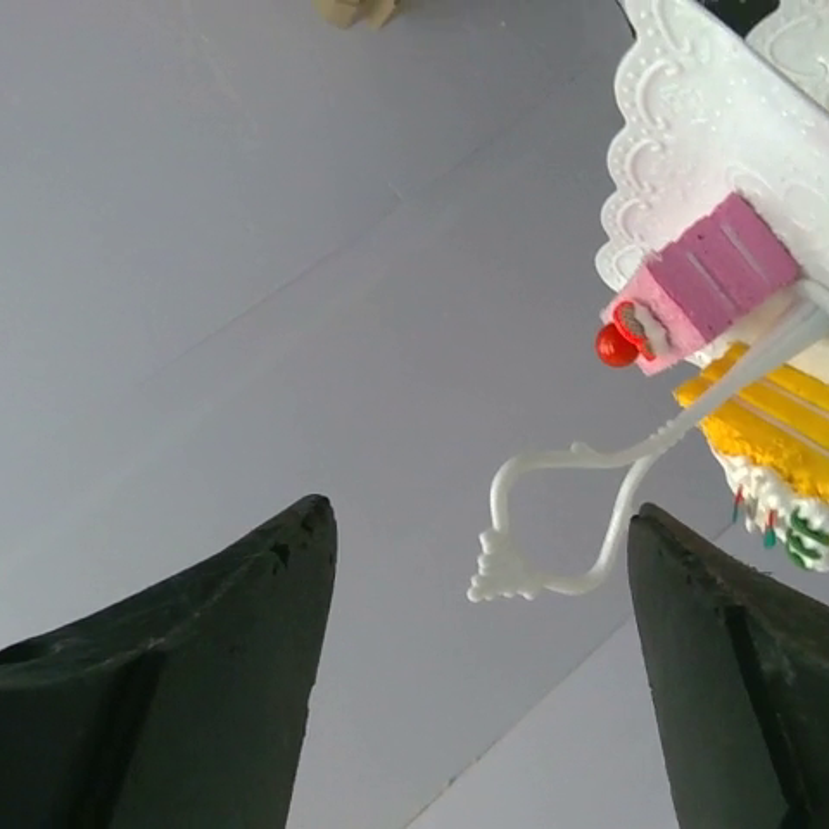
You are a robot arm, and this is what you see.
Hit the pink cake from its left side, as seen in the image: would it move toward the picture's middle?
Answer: no
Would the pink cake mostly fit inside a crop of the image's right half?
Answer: yes
